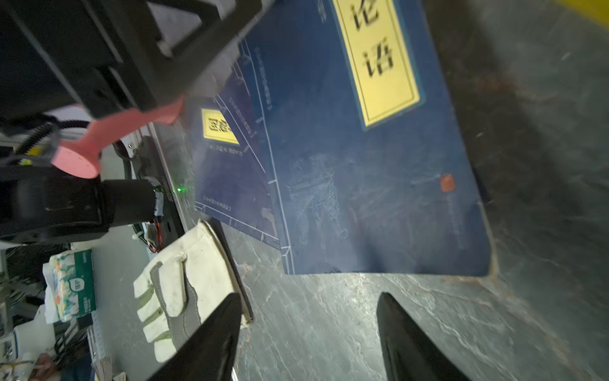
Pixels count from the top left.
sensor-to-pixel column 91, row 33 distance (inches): 3.3
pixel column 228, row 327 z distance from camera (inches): 3.2
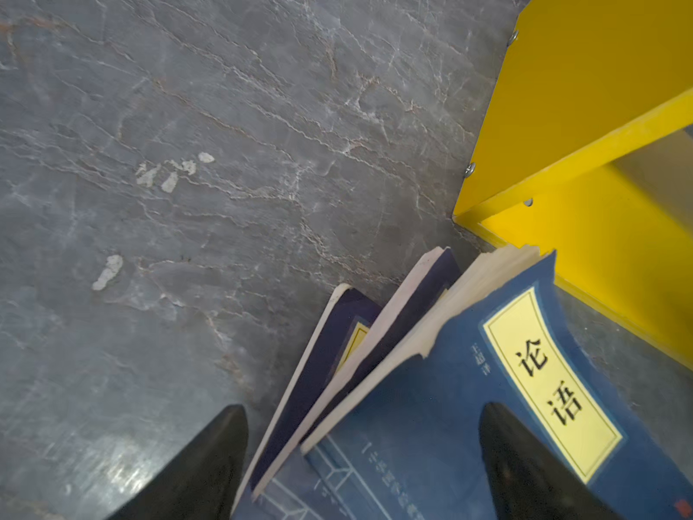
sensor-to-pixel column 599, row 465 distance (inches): 5.5
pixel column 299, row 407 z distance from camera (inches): 5.1
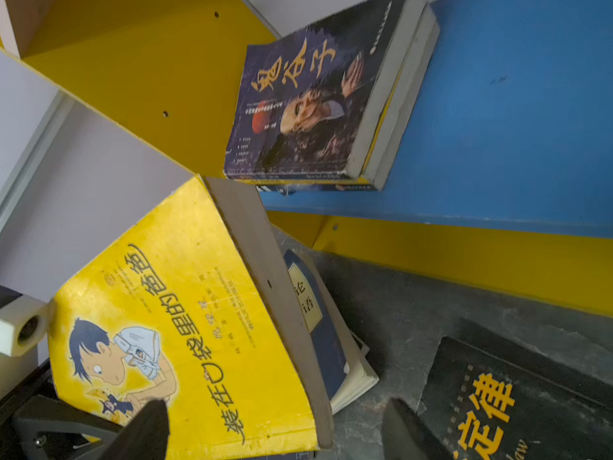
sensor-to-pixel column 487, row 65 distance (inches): 9.5
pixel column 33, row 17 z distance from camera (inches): 9.4
